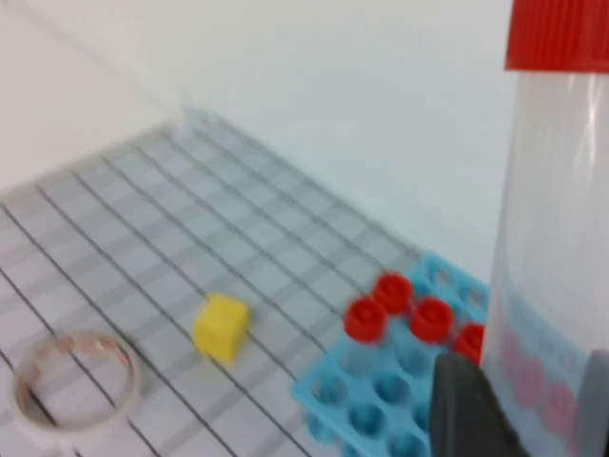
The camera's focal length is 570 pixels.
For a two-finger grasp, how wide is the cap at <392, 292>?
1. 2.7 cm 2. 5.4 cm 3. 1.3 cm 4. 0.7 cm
1.
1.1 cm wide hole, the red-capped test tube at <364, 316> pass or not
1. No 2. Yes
1.
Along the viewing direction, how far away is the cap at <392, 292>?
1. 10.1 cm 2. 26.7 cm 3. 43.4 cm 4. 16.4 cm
3.
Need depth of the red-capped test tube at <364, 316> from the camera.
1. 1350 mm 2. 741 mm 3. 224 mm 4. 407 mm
4.
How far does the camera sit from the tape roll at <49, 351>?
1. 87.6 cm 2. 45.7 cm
2.
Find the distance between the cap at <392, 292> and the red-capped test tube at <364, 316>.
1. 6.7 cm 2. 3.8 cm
2.
